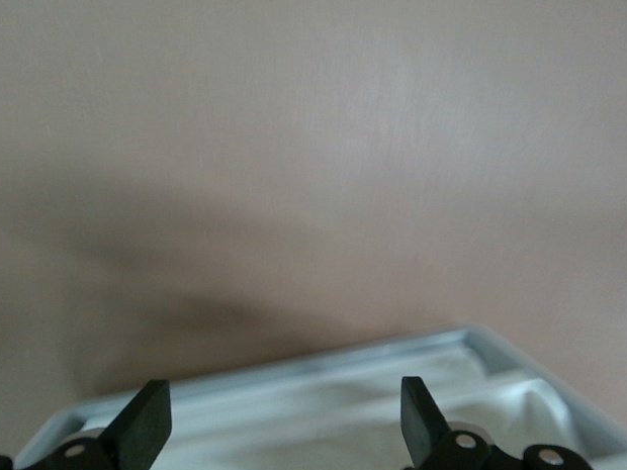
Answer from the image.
(1) What distance is point [514, 7] from the camera at?
Solution: 9.3 inches
(2) What depth does the camera see point [179, 202] at?
Solution: 9.4 inches
(3) How far do you reckon point [514, 7] is from point [11, 316]?
Solution: 14.3 inches
(4) Checking: how far is point [156, 341] from point [294, 248]?
Solution: 4.4 inches
